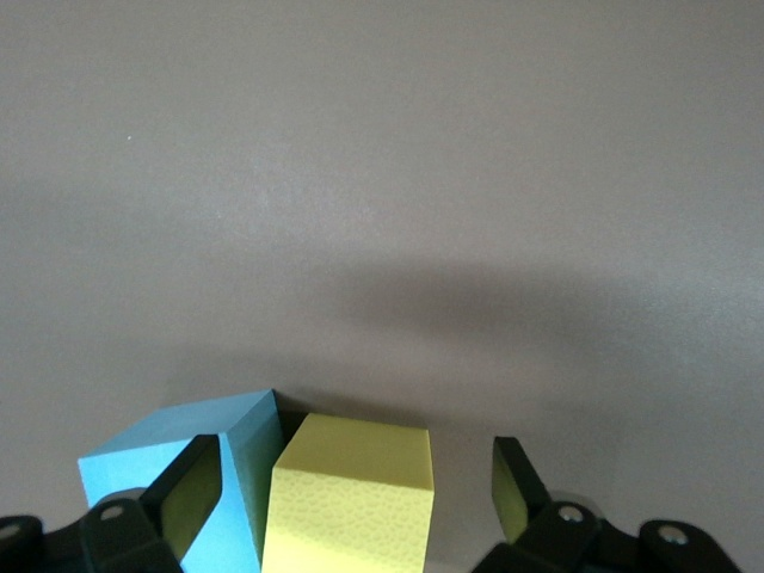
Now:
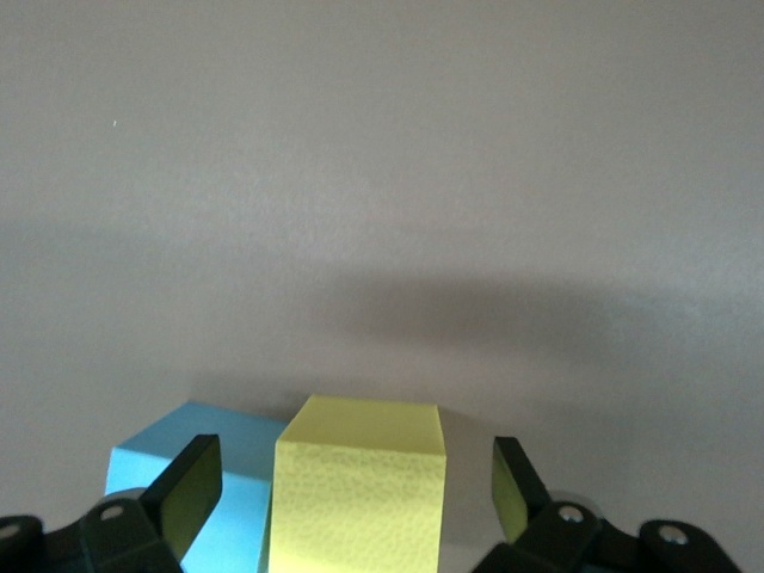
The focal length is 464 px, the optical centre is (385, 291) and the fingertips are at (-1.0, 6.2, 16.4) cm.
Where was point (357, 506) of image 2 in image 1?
[347, 533]
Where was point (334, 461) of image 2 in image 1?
[328, 489]
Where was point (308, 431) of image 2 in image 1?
[303, 459]
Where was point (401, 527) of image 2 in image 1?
[388, 554]
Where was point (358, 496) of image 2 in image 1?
[349, 523]
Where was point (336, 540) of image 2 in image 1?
[325, 562]
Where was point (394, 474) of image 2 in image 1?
[384, 505]
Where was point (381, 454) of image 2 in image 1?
[372, 485]
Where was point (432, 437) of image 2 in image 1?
[422, 470]
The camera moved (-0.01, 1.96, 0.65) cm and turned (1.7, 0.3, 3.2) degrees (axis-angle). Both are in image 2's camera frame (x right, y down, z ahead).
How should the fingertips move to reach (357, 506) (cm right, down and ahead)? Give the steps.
Match in image 1: (347, 533)
Lens distortion: small
With the camera's turn undone = (347, 533) rotated by (-1.7, -0.3, -3.2) degrees = (358, 553)
Parallax in y = 553 - 506 = 47 px
Pixels from centre = 553 - 291 = 262 px
Depth = (focal length * move down - pixels from centre * move ahead) / parallax = (464 * 1.96 - 262 * 0.65) / 47 = (909.44 - 170.3) / 47 = 739.14 / 47 = 15.7 cm
Right of the camera = (x - centre x) * depth / focal length = (357 - 385) * 15.7 / 464 = -0.9 cm
Down from the camera = (y - centre y) * depth / focal length = (506 - 291) * 15.7 / 464 = 7.3 cm
Offset = (right, down, depth) - fingertips = (-0.9, 7.3, 15.7) - (-1.0, 6.2, 16.4) = (0.1, 1.1, -0.7) cm
Would closing now pinch that exact spot? maybe
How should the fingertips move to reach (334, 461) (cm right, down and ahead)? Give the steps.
Match in image 1: (328, 489)
Lens distortion: small
With the camera's turn undone = (328, 489) rotated by (-1.7, -0.3, -3.2) degrees = (336, 509)
Parallax in y = 509 - 461 = 48 px
Pixels from centre = 509 - 291 = 218 px
Depth = (focal length * move down - pixels from centre * move ahead) / parallax = (464 * 1.96 - 218 * 0.65) / 48 = (909.44 - 141.7) / 48 = 767.74 / 48 = 16.0 cm
Right of the camera = (x - centre x) * depth / focal length = (334 - 385) * 16.0 / 464 = -1.8 cm
Down from the camera = (y - centre y) * depth / focal length = (461 - 291) * 16.0 / 464 = 5.9 cm
Offset = (right, down, depth) - fingertips = (-1.8, 5.9, 16.0) - (-1.0, 6.2, 16.4) = (-0.8, -0.3, -0.4) cm
Would closing now pinch that exact spot? yes
